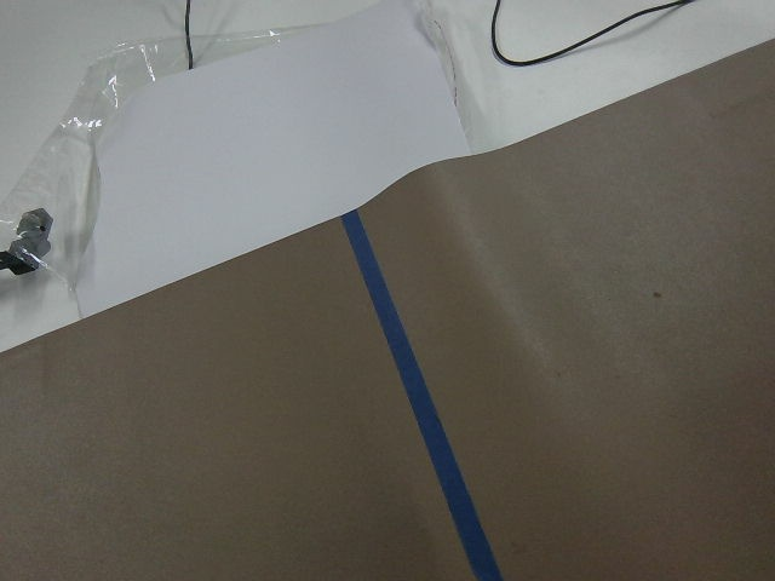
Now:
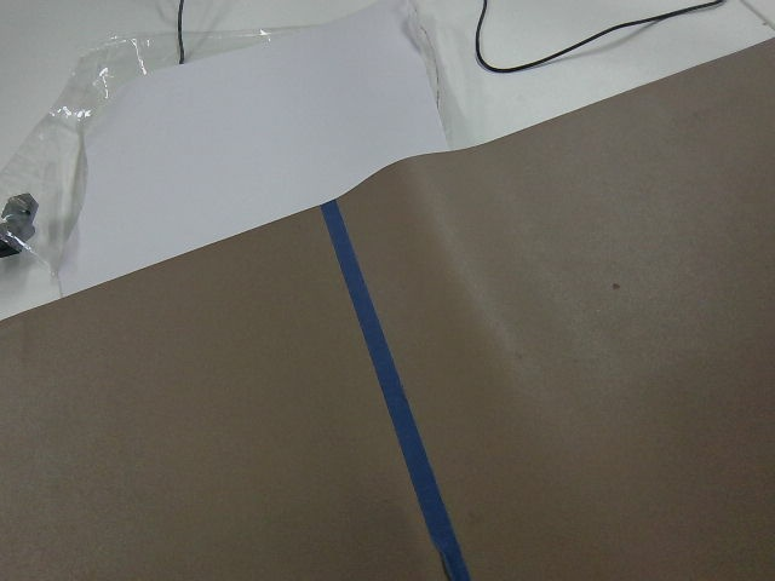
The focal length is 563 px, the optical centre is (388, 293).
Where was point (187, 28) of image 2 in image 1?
[194, 32]
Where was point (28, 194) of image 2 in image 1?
[41, 209]
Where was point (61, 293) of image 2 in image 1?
[79, 311]
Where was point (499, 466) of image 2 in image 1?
[541, 491]
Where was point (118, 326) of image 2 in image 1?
[138, 348]
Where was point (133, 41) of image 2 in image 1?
[141, 48]
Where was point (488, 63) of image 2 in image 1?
[505, 56]
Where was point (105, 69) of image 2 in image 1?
[114, 77]
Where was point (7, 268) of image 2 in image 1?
[25, 284]
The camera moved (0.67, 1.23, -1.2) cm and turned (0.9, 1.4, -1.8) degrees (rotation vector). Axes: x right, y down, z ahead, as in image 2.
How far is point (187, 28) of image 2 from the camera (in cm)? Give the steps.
In image 1: (194, 32)
Lens distortion: small
Without the rotation = (194, 32) rotated by (-0.9, -1.4, 1.8) degrees = (188, 34)
Parallax in y = 34 − 28 = 6 px, too small to triangulate
Depth ≈ 63.7 cm
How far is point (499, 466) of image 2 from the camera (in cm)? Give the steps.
In image 1: (541, 491)
Lens distortion: small
Without the rotation = (541, 491) rotated by (-0.9, -1.4, 1.8) degrees = (521, 504)
Parallax in y = 504 − 466 = 38 px
Pixels from centre = 504 − 293 = 211 px
Depth = (focal length × move down − pixels from centre × move ahead) ÷ parallax = (563 × 1.23 − 211 × (-1.2)) ÷ 38 = (692.49 − (-253.2)) ÷ 38 = 945.69 ÷ 38 = 24.9 cm
